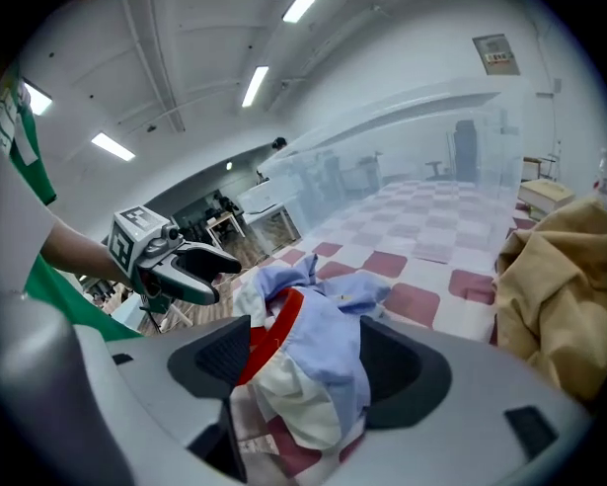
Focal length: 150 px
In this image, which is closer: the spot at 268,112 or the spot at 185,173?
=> It's the spot at 185,173.
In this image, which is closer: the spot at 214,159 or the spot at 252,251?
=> It's the spot at 252,251.
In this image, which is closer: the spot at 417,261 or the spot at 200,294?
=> It's the spot at 200,294.
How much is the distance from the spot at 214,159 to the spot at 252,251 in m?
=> I get 2.9 meters.
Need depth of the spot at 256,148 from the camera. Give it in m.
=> It's roughly 3.9 meters from the lens.
